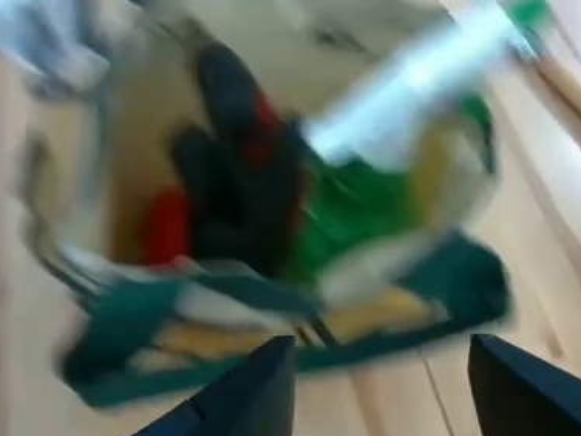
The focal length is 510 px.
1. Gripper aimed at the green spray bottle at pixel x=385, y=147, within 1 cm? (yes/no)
no
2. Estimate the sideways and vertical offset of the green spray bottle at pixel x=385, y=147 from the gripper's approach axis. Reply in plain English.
In gripper coordinates, pointing the fingers straight at the green spray bottle at pixel x=385, y=147 calls for a shift of 0.4 cm right and 3.4 cm up.
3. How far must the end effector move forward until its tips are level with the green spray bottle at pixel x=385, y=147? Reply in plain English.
In the pointing direction, the distance still to close between the jaws and the green spray bottle at pixel x=385, y=147 is 9.5 cm.
